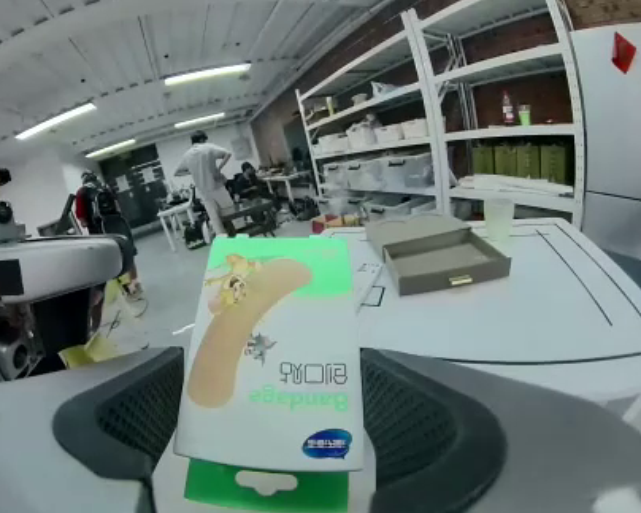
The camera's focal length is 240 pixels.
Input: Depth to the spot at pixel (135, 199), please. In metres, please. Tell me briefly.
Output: 4.47 m.
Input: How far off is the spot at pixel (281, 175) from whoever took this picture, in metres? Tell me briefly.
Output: Somewhere near 4.61 m.
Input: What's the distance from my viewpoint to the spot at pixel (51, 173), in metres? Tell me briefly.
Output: Close to 2.59 m.
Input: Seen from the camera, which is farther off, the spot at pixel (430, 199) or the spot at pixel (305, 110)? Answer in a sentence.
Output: I'd go with the spot at pixel (305, 110).
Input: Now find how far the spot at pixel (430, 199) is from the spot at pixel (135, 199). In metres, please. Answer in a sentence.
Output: They're about 5.86 m apart.
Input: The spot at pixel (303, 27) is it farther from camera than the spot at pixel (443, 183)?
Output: Yep.
